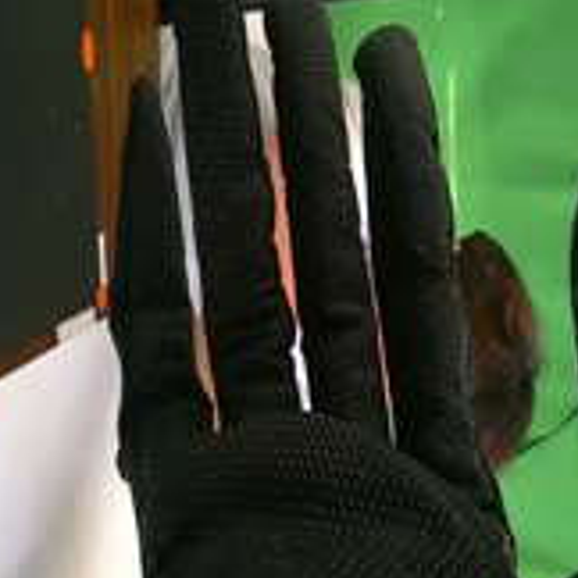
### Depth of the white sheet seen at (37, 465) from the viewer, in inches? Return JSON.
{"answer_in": 10.3}

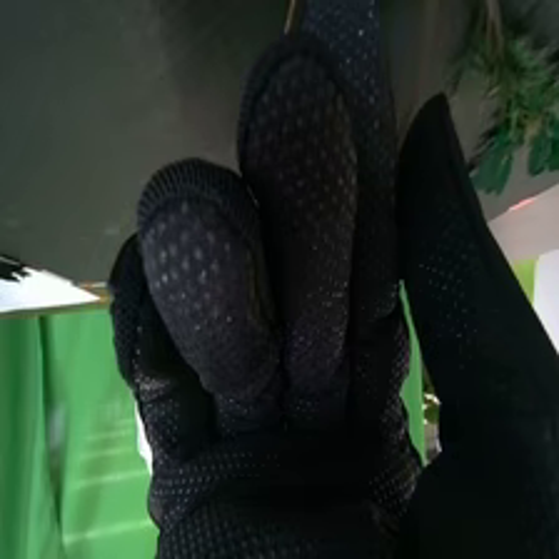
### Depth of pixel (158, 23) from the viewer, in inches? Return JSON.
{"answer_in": 3.5}

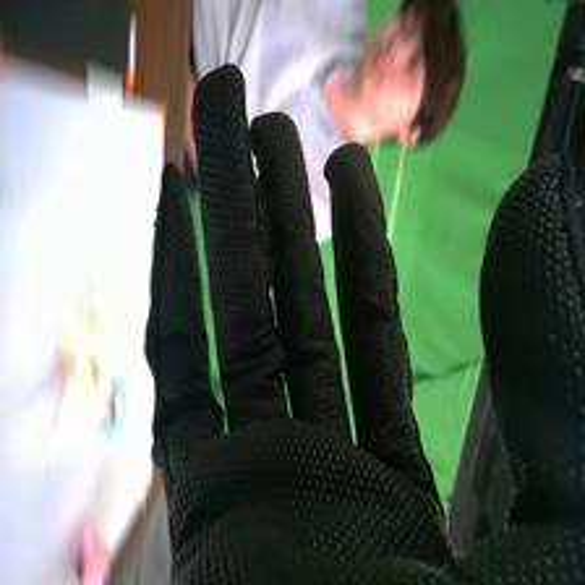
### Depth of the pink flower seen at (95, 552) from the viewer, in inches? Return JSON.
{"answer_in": 10.5}

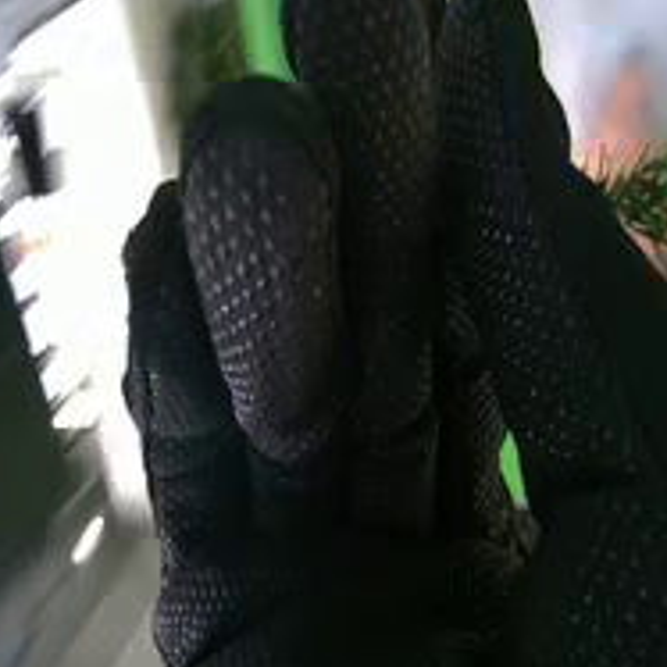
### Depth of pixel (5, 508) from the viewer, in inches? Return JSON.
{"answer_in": 29.1}

